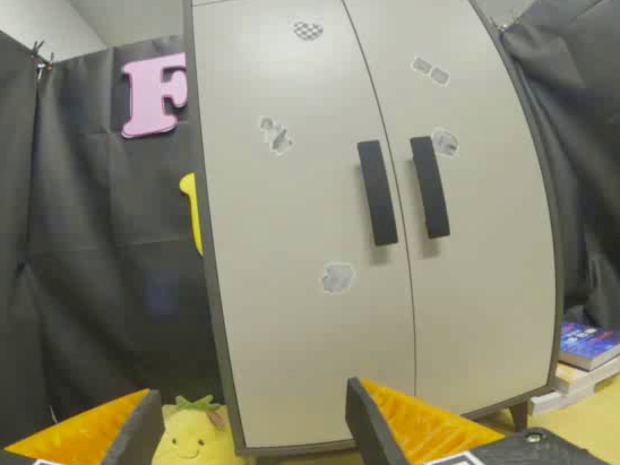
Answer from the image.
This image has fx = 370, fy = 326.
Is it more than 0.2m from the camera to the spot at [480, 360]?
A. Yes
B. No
A.
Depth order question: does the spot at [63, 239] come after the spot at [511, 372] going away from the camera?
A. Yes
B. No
A.
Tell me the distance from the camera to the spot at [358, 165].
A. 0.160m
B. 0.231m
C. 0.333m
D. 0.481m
D.
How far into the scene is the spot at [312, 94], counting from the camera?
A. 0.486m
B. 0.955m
A.
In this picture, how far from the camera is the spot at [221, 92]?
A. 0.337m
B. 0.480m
B.
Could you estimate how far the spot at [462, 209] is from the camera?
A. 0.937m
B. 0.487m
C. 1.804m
B.
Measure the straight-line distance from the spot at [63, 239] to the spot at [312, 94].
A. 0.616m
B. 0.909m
B.
